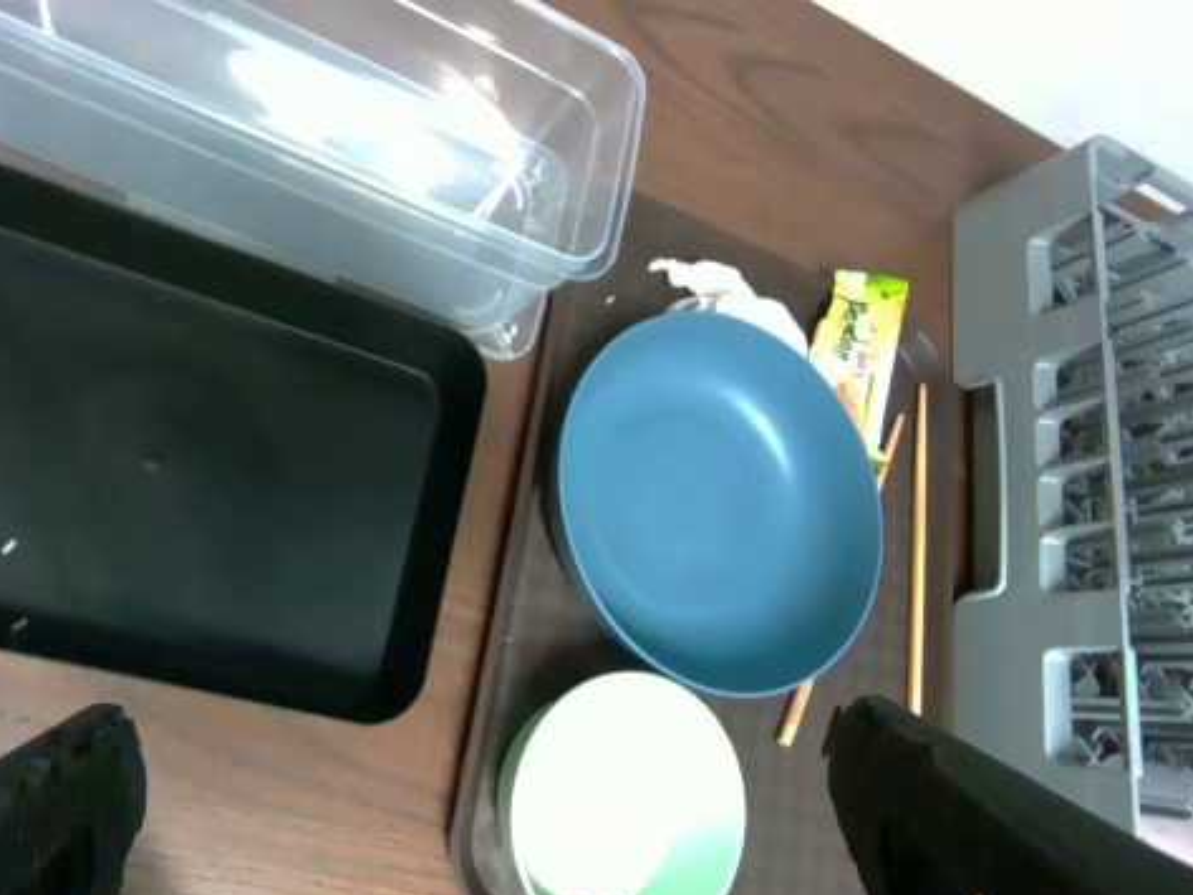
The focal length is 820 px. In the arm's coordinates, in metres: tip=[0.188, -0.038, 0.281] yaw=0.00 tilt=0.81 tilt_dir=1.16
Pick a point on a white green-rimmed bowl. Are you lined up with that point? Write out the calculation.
White green-rimmed bowl: pixel (621, 808)
Spot straight below the gripper: (216, 693)
Error right in the image ≈ 0.192 m
Error up in the image ≈ -0.052 m
Image right, in the arm's axes = (cos(yaw), sin(yaw)) = (cos(0.00), sin(0.00)) = (1.000, 0.000)
Image up, in the arm's axes = (-sin(yaw), cos(yaw)) = (0.000, 1.000)
Move = error right * image right + error up * image up = 0.192 * (1.000, 0.000) + (-0.052) * (0.000, 1.000) = (0.192, -0.052) m
New position = tip + move = (0.188, -0.038) + (0.192, -0.052) = (0.380, -0.090) m
Distance to move = sqrt(0.192^2 + (-0.052)^2) = 0.199 m
Lined up (within 0.02 m)? 0.199 >= 0.02, so no
